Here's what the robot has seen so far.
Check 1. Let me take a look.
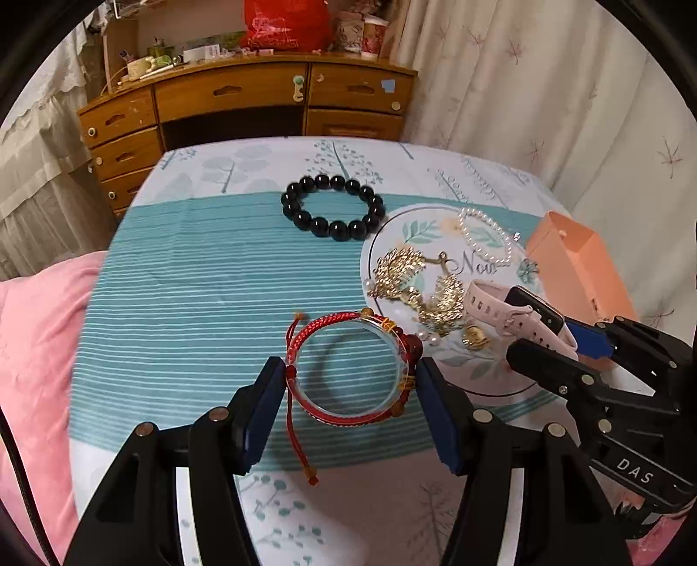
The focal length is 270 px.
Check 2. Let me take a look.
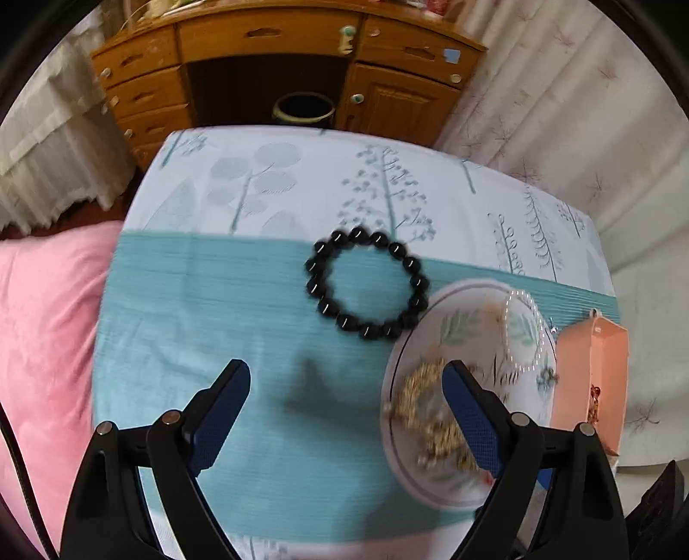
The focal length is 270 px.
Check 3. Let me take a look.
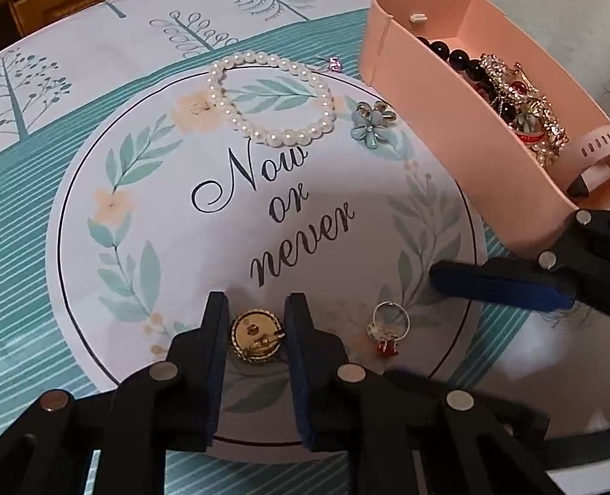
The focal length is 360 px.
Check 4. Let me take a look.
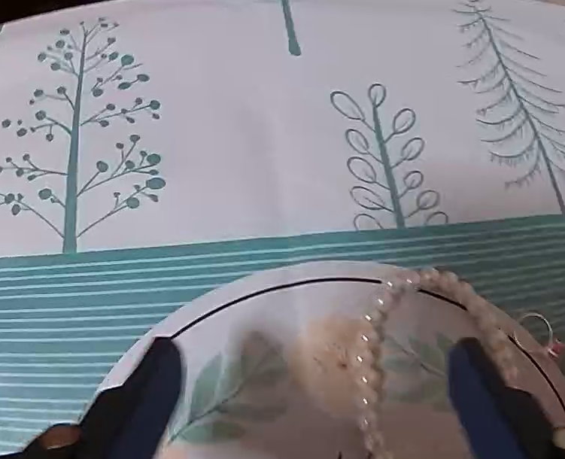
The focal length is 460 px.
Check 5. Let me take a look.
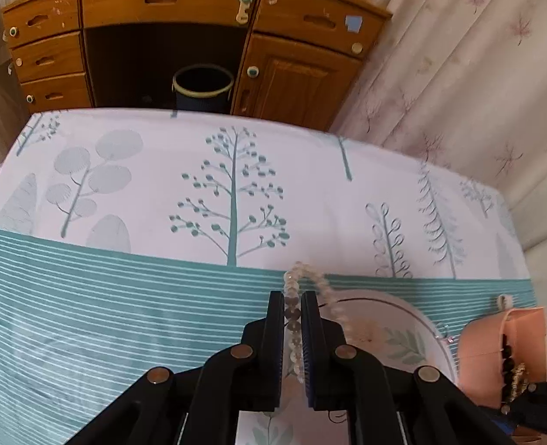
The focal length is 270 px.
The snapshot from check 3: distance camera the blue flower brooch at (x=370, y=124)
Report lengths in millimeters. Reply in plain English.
Approximately 178 mm.
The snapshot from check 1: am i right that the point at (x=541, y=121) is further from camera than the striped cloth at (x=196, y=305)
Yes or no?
Yes
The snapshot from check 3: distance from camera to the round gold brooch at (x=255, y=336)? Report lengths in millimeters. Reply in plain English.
Roughly 127 mm.
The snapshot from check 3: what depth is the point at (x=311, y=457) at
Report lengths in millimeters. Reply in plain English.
I'd say 113 mm.
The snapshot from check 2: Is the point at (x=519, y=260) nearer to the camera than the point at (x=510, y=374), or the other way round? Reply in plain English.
The point at (x=510, y=374) is in front.
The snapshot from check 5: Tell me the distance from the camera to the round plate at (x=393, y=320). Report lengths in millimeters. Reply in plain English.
Roughly 183 mm.
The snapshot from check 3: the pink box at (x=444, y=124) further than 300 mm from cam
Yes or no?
No
